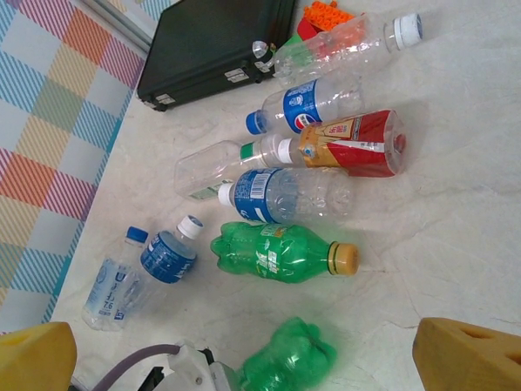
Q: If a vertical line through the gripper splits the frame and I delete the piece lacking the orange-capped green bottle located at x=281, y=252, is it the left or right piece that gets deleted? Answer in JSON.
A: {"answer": "left"}
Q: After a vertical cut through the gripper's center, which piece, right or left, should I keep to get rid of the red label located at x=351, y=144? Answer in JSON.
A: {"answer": "left"}
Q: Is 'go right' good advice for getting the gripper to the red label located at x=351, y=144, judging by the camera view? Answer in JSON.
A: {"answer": "yes"}
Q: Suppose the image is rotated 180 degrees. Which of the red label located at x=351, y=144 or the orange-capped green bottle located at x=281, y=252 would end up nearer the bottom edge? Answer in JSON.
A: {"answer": "the red label"}
